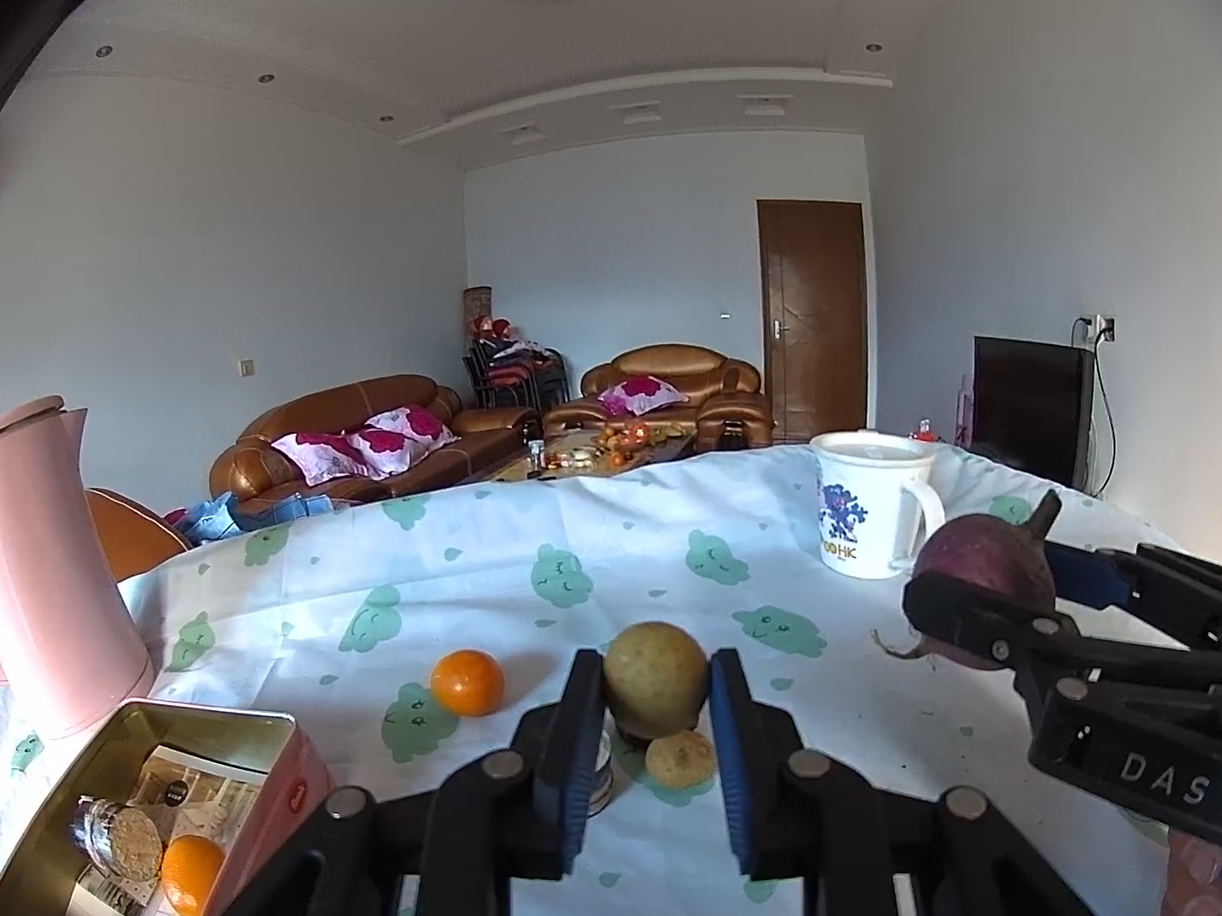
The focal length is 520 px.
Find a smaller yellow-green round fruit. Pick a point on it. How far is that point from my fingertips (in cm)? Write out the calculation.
Where the fingertips would meet: pixel (655, 669), depth: about 13.1 cm
Smaller yellow-green round fruit: pixel (654, 664), depth: about 10.7 cm
Ahead = object depth - fingertip depth = 10.7 - 13.1 = -2.4 cm
Right of the fingertips: about 0.0 cm
Down from the fingertips: about -0.7 cm
Straight-line distance = sqrt(ahead^2 + right^2 + down^2) = sqrt((-2.4)^2 + 0.0^2 + (-0.7)^2) = 2.5 cm
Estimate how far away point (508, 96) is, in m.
2.655
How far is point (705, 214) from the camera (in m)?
3.731
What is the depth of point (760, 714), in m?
0.094
